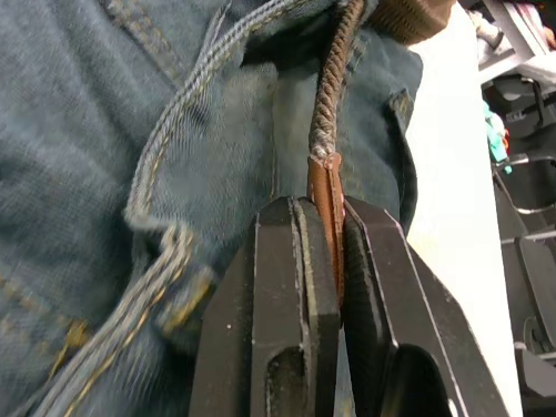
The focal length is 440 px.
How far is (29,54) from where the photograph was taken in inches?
3.43

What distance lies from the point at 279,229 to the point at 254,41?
0.223 feet

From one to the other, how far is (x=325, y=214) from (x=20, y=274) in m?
0.06

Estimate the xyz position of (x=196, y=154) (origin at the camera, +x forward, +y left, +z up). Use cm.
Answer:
(10.6, 1.9, 1.3)

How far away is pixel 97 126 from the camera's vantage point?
92 millimetres

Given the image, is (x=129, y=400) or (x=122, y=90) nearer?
(x=129, y=400)

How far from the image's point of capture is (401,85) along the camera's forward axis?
0.758ft

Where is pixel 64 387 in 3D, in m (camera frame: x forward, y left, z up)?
(0.072, 0.034, -0.028)

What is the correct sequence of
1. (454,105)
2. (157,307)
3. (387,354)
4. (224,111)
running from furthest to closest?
1. (454,105)
2. (224,111)
3. (157,307)
4. (387,354)

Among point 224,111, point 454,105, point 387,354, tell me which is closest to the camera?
point 387,354

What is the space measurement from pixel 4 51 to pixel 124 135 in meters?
0.03

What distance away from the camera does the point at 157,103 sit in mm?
103

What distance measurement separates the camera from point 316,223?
0.08 meters

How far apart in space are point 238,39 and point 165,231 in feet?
0.20

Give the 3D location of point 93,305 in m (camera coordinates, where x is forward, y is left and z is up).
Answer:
(0.081, 0.033, -0.018)

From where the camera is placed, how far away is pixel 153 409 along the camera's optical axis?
3.02 inches

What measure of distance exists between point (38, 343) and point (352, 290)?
0.174 feet

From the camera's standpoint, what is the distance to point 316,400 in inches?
2.57

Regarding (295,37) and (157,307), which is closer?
(157,307)

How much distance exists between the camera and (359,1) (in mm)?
121

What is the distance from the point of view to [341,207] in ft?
0.28

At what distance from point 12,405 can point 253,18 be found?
0.10m
